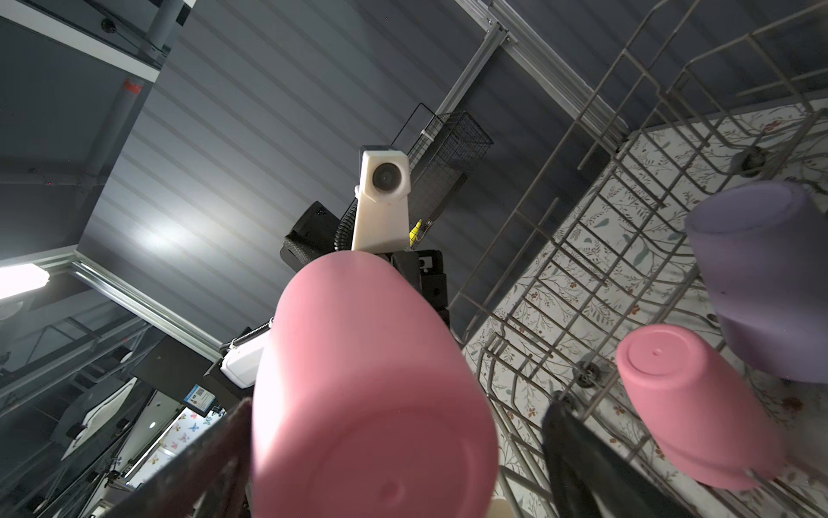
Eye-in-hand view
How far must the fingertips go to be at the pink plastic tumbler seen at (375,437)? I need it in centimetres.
Estimated at 3.7 cm.
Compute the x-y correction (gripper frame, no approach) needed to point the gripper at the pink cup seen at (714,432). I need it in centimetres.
It's 21.6 cm to the right and 10.5 cm down.
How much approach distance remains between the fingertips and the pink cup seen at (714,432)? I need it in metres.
That'd be 0.067 m.
